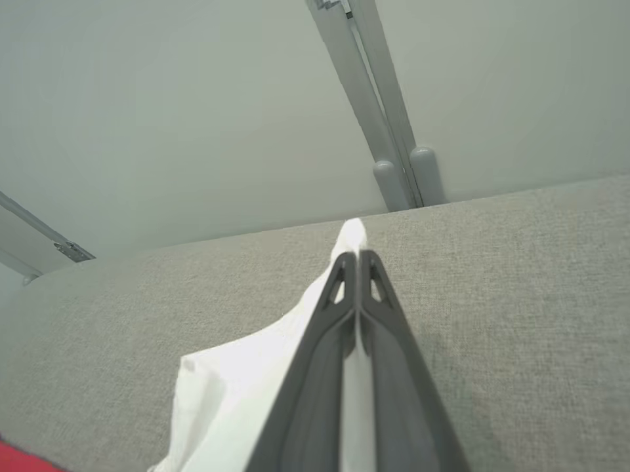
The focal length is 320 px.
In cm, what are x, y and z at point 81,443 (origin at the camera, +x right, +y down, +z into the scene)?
(-15.5, 13.8, 22.1)

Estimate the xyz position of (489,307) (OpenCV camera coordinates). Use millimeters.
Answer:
(92, 38, 164)

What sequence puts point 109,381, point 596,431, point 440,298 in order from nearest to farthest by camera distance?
point 596,431, point 440,298, point 109,381

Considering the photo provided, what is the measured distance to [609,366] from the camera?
0.401 ft

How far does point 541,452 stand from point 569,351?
0.149 ft

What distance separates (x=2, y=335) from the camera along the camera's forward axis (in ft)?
1.297

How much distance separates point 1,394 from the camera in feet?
1.003

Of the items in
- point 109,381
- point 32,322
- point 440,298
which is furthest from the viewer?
point 32,322

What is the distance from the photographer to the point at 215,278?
0.946 feet

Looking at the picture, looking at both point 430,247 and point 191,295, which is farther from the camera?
point 191,295

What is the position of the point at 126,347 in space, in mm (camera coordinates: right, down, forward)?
(-150, 89, 270)

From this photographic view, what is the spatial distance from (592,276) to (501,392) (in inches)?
3.10

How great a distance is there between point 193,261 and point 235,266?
0.063m

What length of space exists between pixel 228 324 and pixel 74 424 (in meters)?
0.128

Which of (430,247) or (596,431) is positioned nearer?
(596,431)

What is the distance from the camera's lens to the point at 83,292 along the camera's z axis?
373 mm

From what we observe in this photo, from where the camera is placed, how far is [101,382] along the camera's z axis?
254 millimetres

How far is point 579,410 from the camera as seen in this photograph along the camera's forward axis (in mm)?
117

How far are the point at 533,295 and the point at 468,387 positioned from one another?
60 mm

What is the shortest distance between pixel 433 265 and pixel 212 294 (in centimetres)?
17.7

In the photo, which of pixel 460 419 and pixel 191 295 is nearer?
pixel 460 419

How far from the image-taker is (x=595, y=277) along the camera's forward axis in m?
0.150

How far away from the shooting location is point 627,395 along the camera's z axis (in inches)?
4.45
